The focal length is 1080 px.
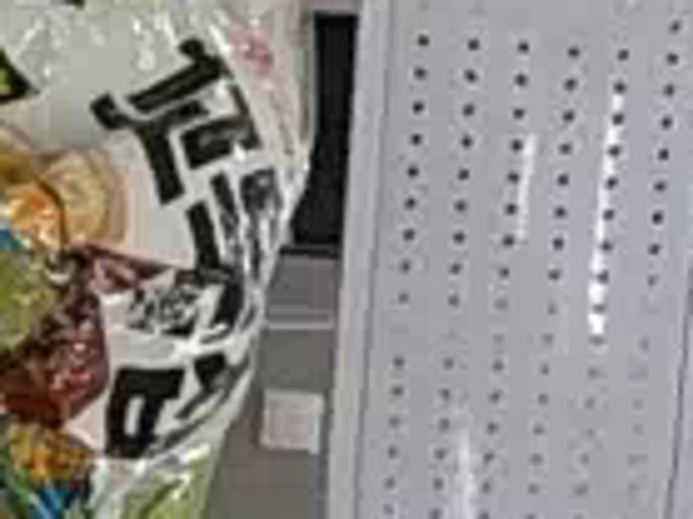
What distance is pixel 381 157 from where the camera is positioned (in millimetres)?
540

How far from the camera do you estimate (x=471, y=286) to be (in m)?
0.552

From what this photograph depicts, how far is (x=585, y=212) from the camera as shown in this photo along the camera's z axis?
55.0cm

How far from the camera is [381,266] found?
54.8cm

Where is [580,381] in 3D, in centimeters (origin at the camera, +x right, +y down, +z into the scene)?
(12.0, 6.2, 56.1)

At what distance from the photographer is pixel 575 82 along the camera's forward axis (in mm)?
541

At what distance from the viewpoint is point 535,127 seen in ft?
1.780

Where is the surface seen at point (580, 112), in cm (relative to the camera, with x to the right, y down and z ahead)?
(11.8, -7.4, 54.2)

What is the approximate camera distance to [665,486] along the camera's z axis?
57.0 centimetres

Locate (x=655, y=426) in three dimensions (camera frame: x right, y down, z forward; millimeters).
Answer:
(160, 86, 566)

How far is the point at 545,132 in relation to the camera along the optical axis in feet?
1.782

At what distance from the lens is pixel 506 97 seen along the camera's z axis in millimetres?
540
